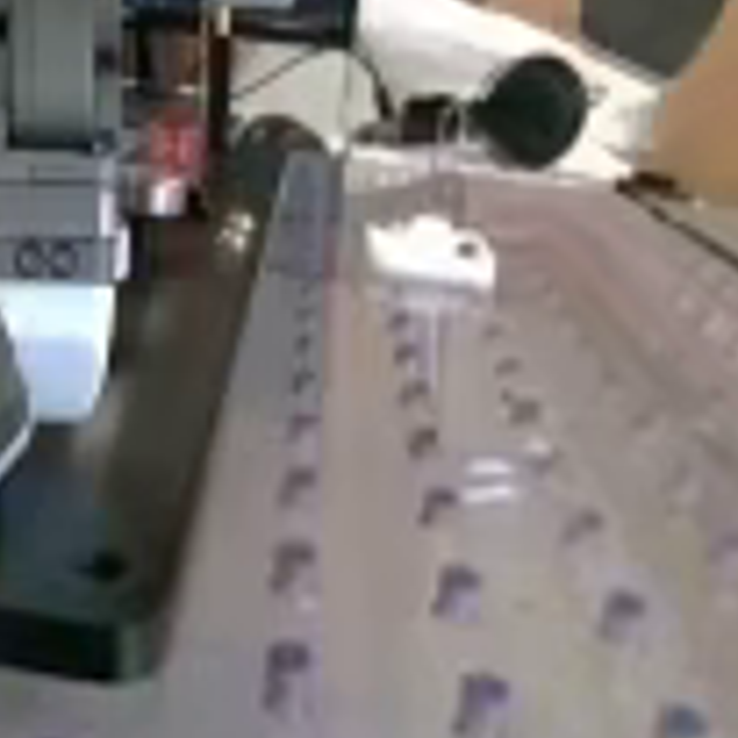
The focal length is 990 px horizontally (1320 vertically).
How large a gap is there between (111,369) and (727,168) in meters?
2.806

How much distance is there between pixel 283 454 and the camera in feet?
0.606

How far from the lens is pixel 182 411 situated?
17.3cm

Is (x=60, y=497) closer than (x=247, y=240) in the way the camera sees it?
Yes

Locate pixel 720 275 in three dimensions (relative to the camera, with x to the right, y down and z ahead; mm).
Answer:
(129, -27, 389)

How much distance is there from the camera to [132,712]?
0.115 metres

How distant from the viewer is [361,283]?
303 millimetres

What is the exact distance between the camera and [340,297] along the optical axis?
0.285 m

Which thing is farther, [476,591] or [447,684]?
[476,591]

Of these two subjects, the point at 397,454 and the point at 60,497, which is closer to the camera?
the point at 60,497

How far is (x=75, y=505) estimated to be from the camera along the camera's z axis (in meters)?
0.138

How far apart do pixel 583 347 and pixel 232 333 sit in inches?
4.19

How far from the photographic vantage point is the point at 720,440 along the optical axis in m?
0.229

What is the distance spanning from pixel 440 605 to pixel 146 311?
103 mm

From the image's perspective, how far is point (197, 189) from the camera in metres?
0.326

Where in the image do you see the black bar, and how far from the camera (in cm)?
(139,433), 16.4 cm

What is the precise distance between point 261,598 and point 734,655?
0.224ft

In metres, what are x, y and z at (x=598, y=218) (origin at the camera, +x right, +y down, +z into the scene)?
(0.101, -0.051, 0.459)
